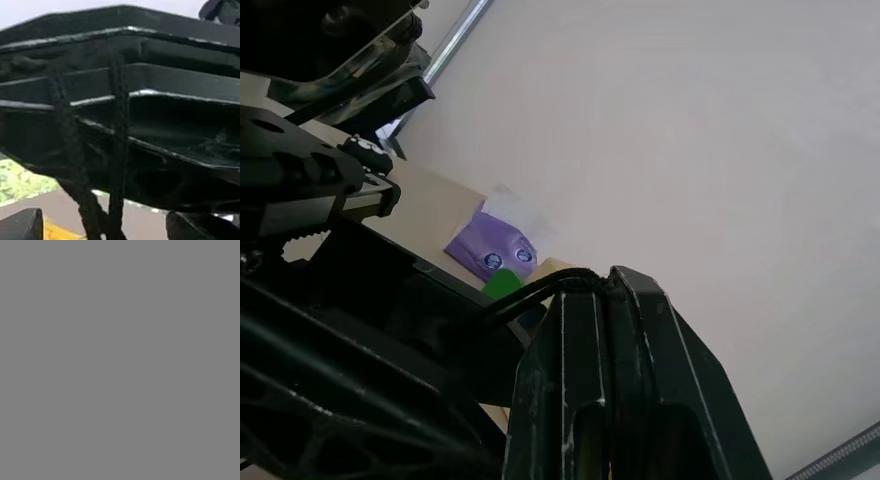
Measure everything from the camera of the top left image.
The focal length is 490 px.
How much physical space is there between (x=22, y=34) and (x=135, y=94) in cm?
2.3

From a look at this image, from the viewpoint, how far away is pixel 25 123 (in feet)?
0.26

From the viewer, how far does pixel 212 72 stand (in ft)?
0.29

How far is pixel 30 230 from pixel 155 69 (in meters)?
0.04

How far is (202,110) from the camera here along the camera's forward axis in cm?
8.2

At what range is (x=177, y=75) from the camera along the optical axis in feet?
0.28

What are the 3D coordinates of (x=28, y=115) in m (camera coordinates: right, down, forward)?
(-0.014, -0.001, 0.078)

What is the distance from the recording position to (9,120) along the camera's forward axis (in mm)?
79

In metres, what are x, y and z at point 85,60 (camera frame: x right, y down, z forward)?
(-0.006, -0.010, 0.083)

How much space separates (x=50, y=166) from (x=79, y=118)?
0.034 ft

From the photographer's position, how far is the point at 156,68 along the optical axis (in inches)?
3.31

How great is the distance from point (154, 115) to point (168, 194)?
0.01 m

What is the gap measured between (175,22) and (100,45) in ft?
0.05

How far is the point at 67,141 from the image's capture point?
0.249 feet

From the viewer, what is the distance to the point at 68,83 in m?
0.08

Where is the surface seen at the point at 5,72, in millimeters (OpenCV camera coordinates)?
(-19, -8, 83)

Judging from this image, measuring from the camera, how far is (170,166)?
8.1 cm

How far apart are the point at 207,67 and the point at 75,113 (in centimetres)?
2.7
